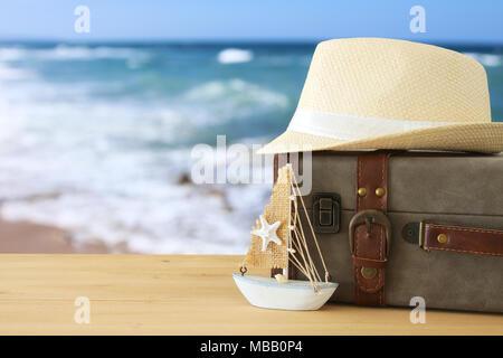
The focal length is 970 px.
* **point <337, 166> distance from lens:** 98.6 centimeters
* **range to the white hat band:** 101.4 centimeters
* **the white boat hull distance from viewpoint:** 97.0 centimeters
* **distance camera to the decorative sailboat:** 99.0 centimeters
* **est. distance the leather buckle @ <368, 222> to the suitcase leather strap @ <370, 229>:** 0.8 centimeters
* **direct distance the starfish on sail @ <267, 233>–the decorative sailboat @ <283, 254>:** 2.9 centimeters
* **the suitcase leather strap @ <370, 229> depth estimate:** 96.6 centimeters
